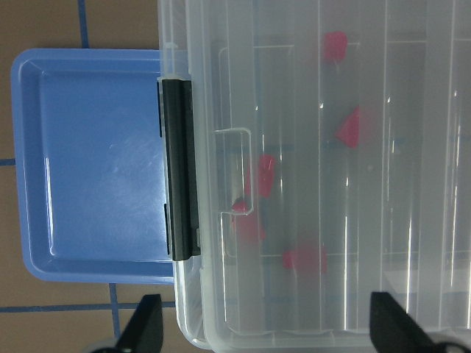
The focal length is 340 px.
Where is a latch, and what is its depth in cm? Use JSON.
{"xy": [180, 169], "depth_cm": 32.4}
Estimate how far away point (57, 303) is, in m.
0.539
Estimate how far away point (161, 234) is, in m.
0.517
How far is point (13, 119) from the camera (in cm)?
47.4
